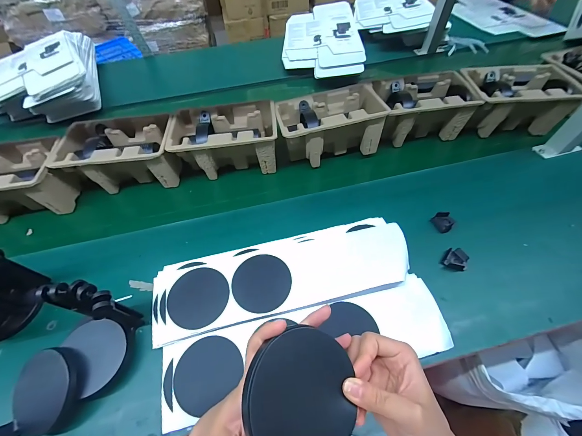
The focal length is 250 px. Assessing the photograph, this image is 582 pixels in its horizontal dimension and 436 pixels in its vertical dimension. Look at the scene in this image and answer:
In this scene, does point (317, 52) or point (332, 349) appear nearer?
point (332, 349)

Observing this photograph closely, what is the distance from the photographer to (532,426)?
2.320ft

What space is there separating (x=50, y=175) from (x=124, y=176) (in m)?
0.13

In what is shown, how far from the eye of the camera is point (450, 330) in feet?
1.25

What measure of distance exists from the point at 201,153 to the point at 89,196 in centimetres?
29.3

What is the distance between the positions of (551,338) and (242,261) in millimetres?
931

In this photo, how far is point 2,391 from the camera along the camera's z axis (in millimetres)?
392

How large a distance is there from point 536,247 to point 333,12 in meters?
1.08

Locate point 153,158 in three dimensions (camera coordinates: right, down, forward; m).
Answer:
(-0.273, -0.119, 0.505)

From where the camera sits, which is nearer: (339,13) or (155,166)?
(155,166)

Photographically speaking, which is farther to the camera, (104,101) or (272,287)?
(104,101)

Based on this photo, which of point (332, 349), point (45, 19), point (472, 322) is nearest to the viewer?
point (332, 349)

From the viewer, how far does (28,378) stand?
0.34 metres

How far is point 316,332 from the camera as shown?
22.1 cm

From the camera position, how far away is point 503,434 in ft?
1.99

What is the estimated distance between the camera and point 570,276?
0.44 m

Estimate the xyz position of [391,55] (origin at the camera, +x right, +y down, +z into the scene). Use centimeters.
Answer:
(37.6, -60.9, 95.1)

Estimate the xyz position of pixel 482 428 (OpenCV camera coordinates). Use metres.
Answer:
(0.486, 0.535, 0.646)

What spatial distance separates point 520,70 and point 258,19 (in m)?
1.44

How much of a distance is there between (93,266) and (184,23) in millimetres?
1695

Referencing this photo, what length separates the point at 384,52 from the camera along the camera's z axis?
0.96 metres

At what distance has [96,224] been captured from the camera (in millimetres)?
607

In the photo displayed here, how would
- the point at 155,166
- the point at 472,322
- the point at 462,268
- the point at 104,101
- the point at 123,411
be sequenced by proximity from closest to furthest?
the point at 123,411 < the point at 472,322 < the point at 462,268 < the point at 155,166 < the point at 104,101
